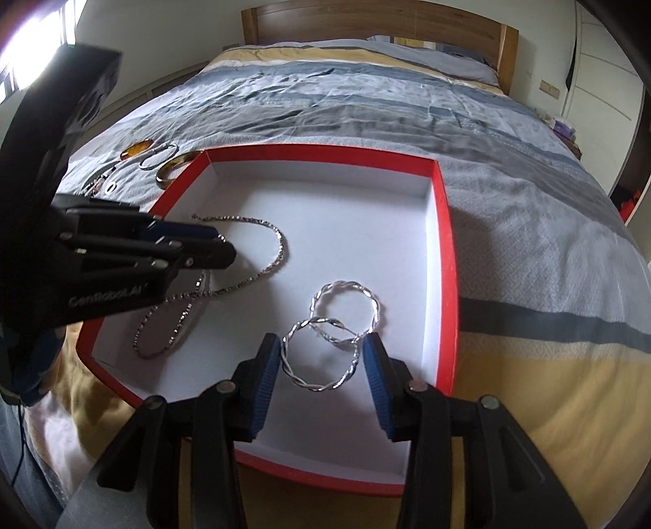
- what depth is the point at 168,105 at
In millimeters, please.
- 530 mm
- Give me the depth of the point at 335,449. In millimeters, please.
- 98 mm
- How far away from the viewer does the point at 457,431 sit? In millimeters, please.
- 59 mm
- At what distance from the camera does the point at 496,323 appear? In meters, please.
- 0.124 m
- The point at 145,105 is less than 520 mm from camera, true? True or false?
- False
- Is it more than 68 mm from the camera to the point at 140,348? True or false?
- True
